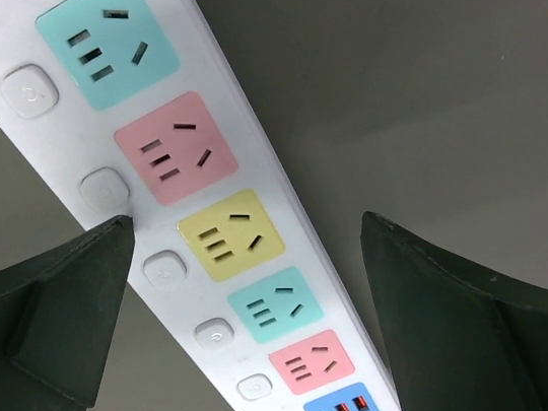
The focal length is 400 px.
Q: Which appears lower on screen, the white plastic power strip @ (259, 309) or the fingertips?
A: the white plastic power strip @ (259, 309)
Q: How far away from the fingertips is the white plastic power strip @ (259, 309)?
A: about 1.9 in
